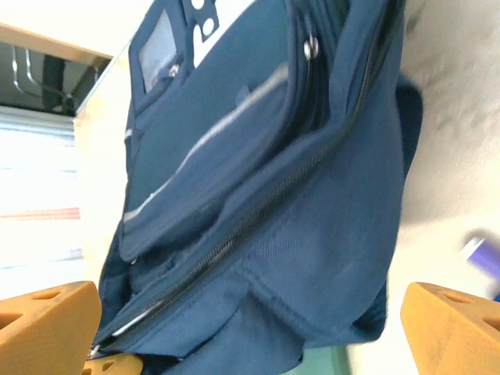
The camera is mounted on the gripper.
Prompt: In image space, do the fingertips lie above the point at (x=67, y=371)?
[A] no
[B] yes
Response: [B] yes

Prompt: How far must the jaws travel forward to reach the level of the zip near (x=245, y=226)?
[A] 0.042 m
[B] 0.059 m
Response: [A] 0.042 m

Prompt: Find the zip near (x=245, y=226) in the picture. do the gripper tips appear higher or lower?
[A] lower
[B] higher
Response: [A] lower

